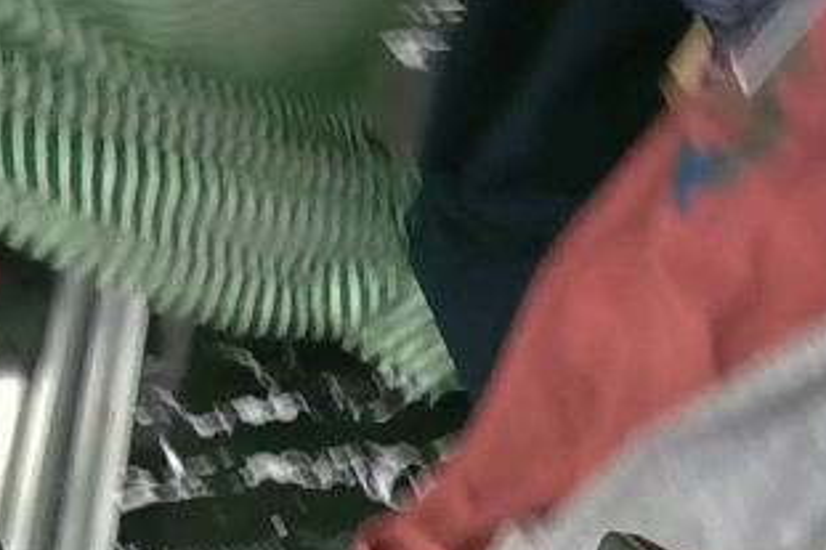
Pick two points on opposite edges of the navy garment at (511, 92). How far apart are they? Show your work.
Real size ≈ 8.1 cm
Edges: (449, 54), (618, 160)
Size in the image = sqrt((618 - 449)^2 + (160 - 54)^2) = 199 px
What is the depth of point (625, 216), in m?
0.424
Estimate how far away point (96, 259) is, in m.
0.422
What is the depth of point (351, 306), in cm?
50.4
